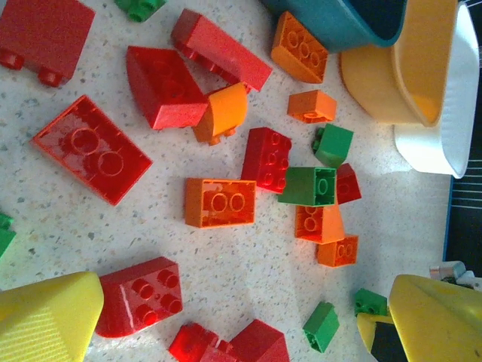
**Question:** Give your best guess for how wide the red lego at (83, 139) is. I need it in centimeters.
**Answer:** 3.1 cm.

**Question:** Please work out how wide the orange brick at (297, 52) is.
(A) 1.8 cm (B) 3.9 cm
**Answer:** B

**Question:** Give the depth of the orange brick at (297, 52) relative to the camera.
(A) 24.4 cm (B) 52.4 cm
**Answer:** A

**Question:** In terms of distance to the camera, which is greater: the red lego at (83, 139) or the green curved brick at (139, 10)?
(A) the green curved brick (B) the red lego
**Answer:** A

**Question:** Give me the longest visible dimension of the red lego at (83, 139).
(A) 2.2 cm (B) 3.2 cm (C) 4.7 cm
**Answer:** C

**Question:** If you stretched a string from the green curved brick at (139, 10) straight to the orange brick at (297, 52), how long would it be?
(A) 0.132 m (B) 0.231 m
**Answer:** A

